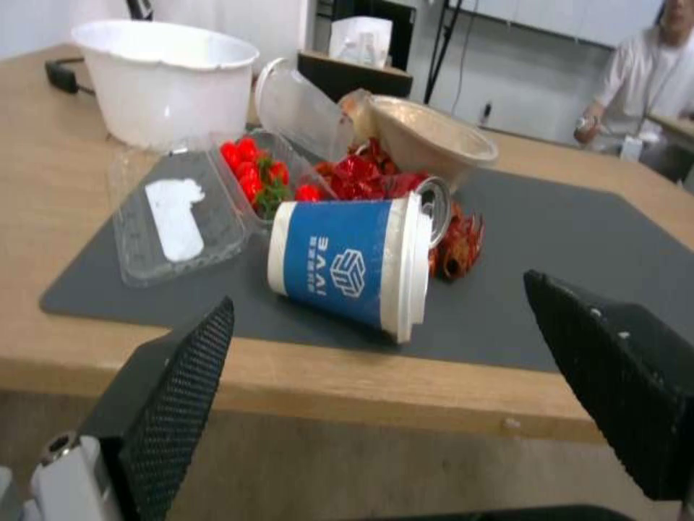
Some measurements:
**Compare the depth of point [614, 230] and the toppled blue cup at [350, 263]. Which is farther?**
point [614, 230]

